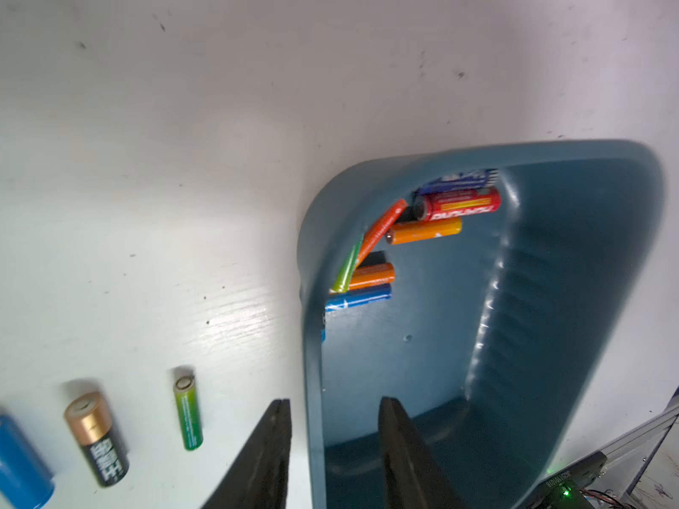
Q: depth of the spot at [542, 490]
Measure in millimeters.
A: 421 millimeters
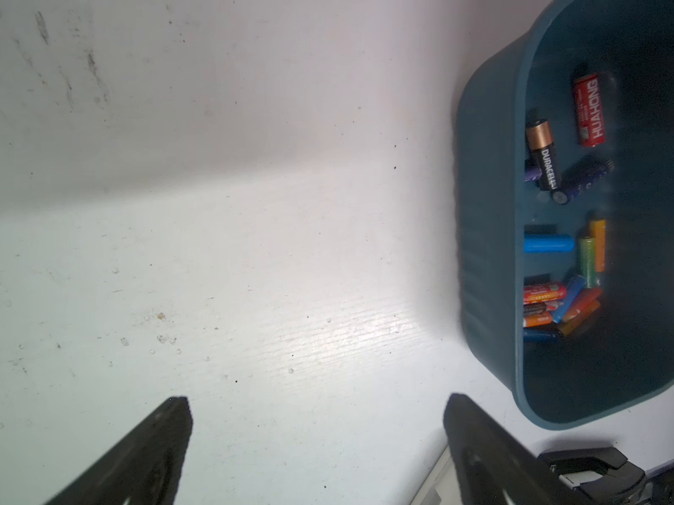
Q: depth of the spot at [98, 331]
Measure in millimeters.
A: 170 millimeters
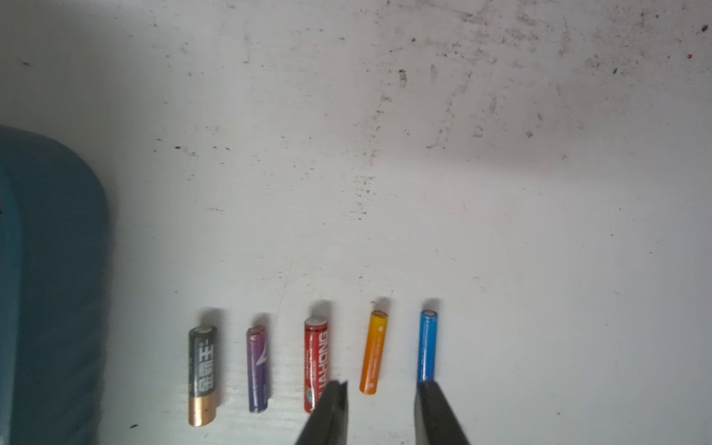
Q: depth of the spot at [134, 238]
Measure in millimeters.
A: 193 millimeters
